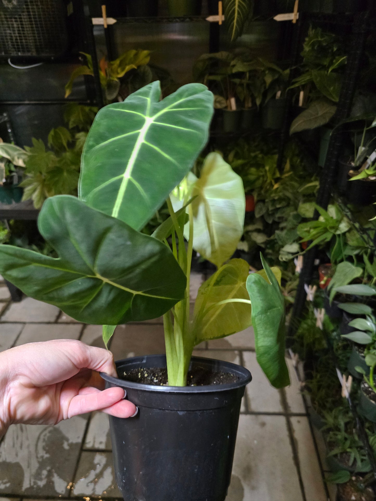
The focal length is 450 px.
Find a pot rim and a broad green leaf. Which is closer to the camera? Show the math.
Pot rim: at (184, 389), depth ≈ 49.6 cm
Broad green leaf: at (143, 150), depth ≈ 41.0 cm
Depths: 41.0 < 49.6
Closer to the camera: broad green leaf
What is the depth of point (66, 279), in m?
0.424
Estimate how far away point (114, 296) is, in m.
0.438
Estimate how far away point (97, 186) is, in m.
0.393
